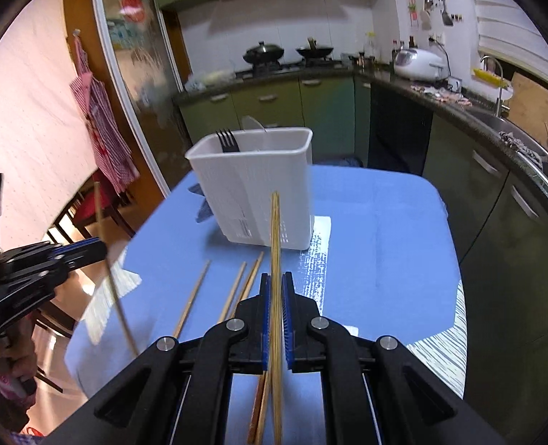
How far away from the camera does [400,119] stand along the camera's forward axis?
0.865 meters

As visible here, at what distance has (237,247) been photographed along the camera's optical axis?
1.104 feet

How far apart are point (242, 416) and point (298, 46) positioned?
220.4cm

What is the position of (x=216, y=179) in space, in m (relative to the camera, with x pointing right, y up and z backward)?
(-0.067, 0.051, -0.250)

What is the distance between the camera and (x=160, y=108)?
1158 mm

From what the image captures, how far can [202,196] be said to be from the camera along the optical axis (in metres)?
0.456

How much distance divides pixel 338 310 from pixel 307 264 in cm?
7.9

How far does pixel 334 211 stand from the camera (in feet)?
1.170

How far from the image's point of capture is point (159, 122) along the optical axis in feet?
3.778

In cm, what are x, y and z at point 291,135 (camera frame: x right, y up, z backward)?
(2.0, 10.2, -24.5)

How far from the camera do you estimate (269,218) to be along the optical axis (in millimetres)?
279

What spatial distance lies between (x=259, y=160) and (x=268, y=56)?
1.573 meters

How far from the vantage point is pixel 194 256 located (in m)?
0.337

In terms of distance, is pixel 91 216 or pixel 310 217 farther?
pixel 91 216

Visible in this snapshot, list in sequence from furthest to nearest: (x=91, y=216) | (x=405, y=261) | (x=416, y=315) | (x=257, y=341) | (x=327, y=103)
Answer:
(x=327, y=103)
(x=91, y=216)
(x=405, y=261)
(x=416, y=315)
(x=257, y=341)

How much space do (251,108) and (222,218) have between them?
4.507 ft

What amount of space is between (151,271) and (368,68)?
1.849m

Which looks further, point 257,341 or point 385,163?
point 385,163

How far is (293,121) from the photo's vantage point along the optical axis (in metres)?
1.510

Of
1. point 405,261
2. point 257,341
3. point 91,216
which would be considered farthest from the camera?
point 91,216

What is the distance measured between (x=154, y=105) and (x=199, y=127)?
0.440 metres

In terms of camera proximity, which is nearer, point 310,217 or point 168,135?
point 310,217

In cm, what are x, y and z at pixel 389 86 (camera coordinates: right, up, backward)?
(57.7, 68.5, -84.2)
